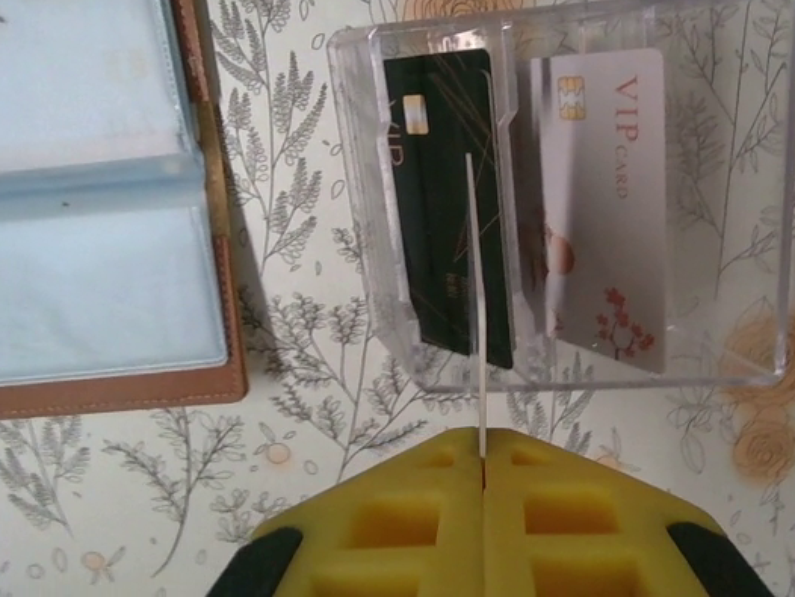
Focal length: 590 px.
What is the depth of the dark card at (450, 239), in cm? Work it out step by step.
Actual size ≈ 8.9 cm
Edge pixels: (436, 54), (459, 352)
Size in the image = sqrt((459 - 436)^2 + (352 - 54)^2) = 299 px
Distance from the camera = focal length * actual size / size in the image = 590 * 8.9 / 299 = 17.6 cm
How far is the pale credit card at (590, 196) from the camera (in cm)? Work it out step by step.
Actual size ≈ 8.3 cm
Edge pixels: (588, 54), (593, 349)
Size in the image = sqrt((593 - 588)^2 + (349 - 54)^2) = 295 px
Distance from the camera = focal length * actual size / size in the image = 590 * 8.3 / 295 = 16.6 cm
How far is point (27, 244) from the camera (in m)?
0.184
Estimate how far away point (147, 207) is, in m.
0.184
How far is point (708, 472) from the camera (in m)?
0.243
